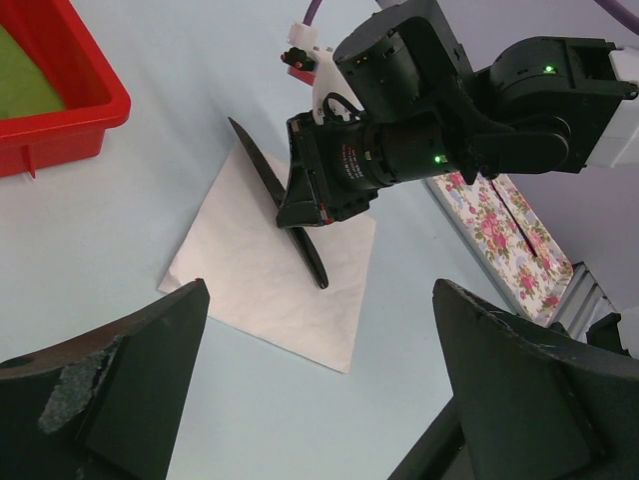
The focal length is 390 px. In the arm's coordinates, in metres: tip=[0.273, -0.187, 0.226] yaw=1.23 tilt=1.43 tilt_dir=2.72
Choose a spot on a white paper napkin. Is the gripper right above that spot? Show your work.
White paper napkin: pixel (265, 294)
Going straight down, the gripper lands at: (187, 383)
Offset right in the image ≈ 0.060 m
Offset up in the image ≈ 0.089 m
Image right, in the arm's axes = (cos(yaw), sin(yaw)) = (cos(1.23), sin(1.23)) = (0.334, 0.942)
Image up, in the arm's axes = (-sin(yaw), cos(yaw)) = (-0.942, 0.334)
Move = offset right · image right + offset up · image up = 0.060 · (0.334, 0.942) + 0.089 · (-0.942, 0.334) = (-0.064, 0.086) m
Goal = tip + move = (0.273, -0.187) + (-0.064, 0.086) = (0.209, -0.101) m
Length of the move = √((-0.064)² + 0.086²) = 0.107 m
Lined up (within 0.02 m)? 0.107 ≥ 0.02, so no
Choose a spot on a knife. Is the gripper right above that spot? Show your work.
Knife: pixel (301, 239)
Going straight down, the gripper lands at: (187, 383)
Offset right in the image ≈ 0.091 m
Offset up in the image ≈ 0.153 m
Image right, in the arm's axes = (cos(yaw), sin(yaw)) = (cos(1.23), sin(1.23)) = (0.334, 0.942)
Image up, in the arm's axes = (-sin(yaw), cos(yaw)) = (-0.942, 0.334)
Move = offset right · image right + offset up · image up = 0.091 · (0.334, 0.942) + 0.153 · (-0.942, 0.334) = (-0.114, 0.137) m
Goal = tip + move = (0.273, -0.187) + (-0.114, 0.137) = (0.159, -0.050) m
Length of the move = √((-0.114)² + 0.137²) = 0.178 m
Lined up (within 0.02 m)? 0.178 ≥ 0.02, so no
